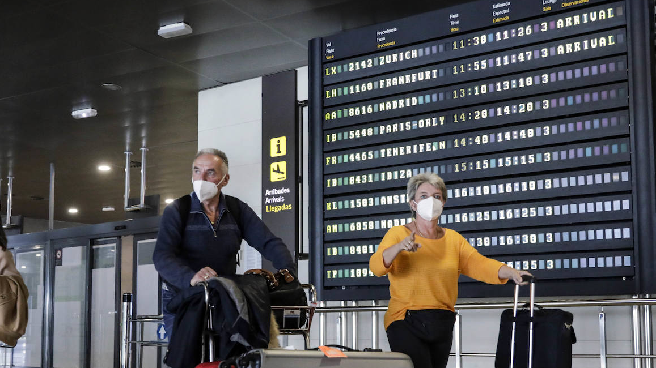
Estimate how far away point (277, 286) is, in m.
3.035
